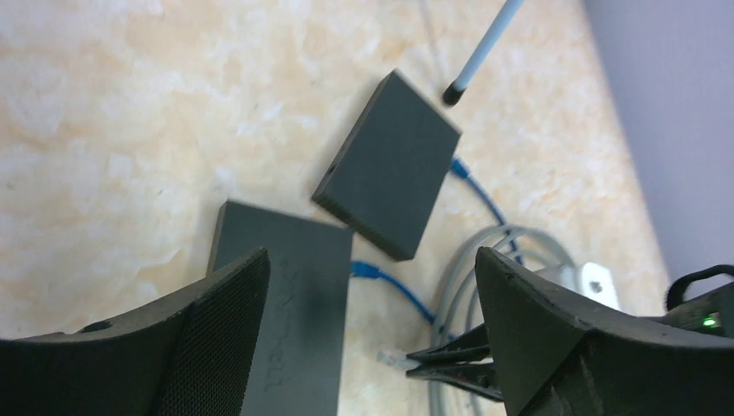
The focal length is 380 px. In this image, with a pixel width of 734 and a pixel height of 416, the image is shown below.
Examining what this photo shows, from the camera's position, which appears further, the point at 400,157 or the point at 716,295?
the point at 400,157

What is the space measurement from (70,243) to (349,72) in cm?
26.5

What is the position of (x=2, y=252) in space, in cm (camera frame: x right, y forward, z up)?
(-20.2, 20.2, -2.4)

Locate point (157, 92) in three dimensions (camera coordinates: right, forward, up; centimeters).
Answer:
(-15.4, 26.6, 8.3)

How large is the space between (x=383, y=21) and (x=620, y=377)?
1.388 ft

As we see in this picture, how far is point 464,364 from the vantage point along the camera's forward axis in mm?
270

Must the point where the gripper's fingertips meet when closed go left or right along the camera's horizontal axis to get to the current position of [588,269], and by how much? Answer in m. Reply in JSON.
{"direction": "right", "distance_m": 0.105}

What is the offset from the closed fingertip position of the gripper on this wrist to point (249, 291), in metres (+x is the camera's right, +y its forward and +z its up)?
(-0.041, -0.026, -0.008)

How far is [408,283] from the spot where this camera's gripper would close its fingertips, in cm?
20.7

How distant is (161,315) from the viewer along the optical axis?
80 millimetres

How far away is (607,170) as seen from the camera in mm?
632

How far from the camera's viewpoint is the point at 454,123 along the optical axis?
438mm

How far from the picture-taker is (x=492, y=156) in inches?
18.24

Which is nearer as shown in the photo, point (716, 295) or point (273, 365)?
point (716, 295)

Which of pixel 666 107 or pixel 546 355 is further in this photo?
pixel 666 107

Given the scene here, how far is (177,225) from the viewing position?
9.94 inches

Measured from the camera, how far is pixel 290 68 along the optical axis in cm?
33.2

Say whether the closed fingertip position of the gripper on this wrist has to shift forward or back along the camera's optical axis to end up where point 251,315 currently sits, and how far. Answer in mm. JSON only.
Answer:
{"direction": "back", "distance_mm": 24}

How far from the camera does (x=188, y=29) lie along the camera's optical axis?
28.9 centimetres

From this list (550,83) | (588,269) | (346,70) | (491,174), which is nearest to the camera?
(588,269)

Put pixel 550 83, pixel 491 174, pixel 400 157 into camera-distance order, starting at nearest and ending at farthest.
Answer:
pixel 400 157 → pixel 491 174 → pixel 550 83

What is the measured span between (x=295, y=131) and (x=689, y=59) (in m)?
0.752

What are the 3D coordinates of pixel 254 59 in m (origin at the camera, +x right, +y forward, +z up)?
(-0.101, 0.314, 0.125)

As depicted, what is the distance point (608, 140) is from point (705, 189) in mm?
194

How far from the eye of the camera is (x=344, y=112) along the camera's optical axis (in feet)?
1.160

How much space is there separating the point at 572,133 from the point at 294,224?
512mm

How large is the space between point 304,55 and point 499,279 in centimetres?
29.5
